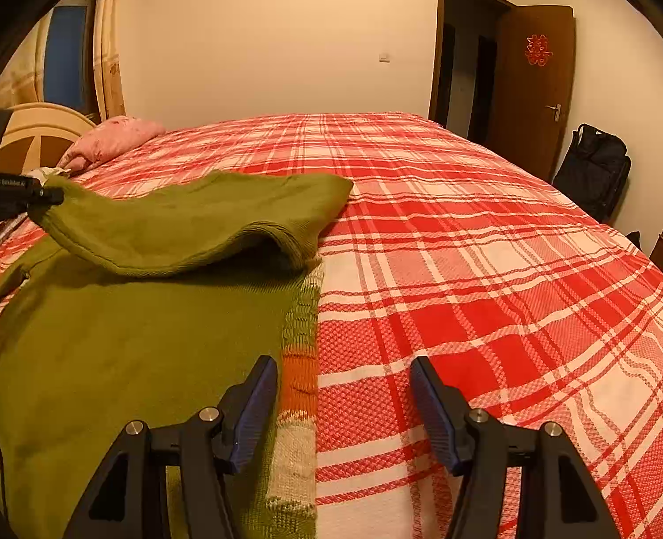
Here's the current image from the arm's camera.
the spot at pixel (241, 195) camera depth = 29 centimeters
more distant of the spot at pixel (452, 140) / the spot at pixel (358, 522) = the spot at pixel (452, 140)
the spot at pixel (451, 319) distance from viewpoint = 15 centimeters
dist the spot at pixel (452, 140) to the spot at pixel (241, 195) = 67 centimeters
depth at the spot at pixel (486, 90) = 277 centimeters
